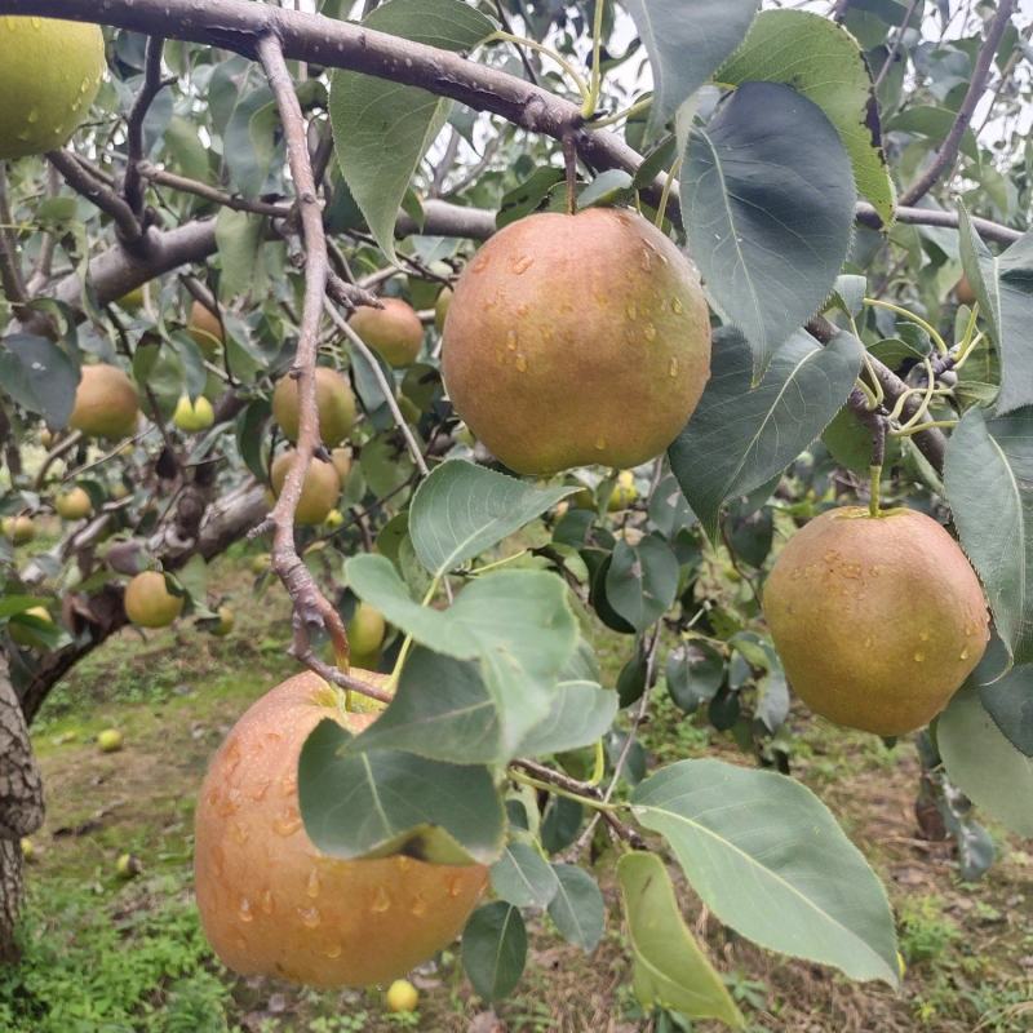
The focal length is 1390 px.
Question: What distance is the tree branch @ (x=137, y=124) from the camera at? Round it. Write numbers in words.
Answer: Thirty inches

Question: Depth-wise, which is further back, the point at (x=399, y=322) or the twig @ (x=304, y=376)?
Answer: The point at (x=399, y=322)

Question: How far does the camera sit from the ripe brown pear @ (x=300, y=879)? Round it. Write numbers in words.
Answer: Sixteen inches

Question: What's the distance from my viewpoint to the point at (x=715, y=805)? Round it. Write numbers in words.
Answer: Eighteen inches

